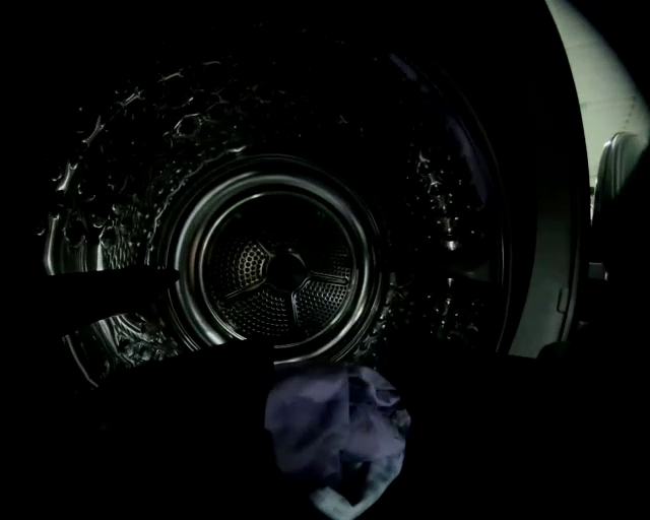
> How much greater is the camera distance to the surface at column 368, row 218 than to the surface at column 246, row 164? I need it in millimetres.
About 145 mm further away.
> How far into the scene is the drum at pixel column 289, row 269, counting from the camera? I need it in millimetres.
Roughly 386 mm from the viewpoint.
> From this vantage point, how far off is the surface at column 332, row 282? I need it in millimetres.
Looks like 432 mm.
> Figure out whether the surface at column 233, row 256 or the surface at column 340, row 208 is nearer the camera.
The surface at column 233, row 256 is in front.
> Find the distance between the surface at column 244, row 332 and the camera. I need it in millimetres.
Depth: 346 mm.
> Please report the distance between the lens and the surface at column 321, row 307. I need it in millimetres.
It's 419 mm away.
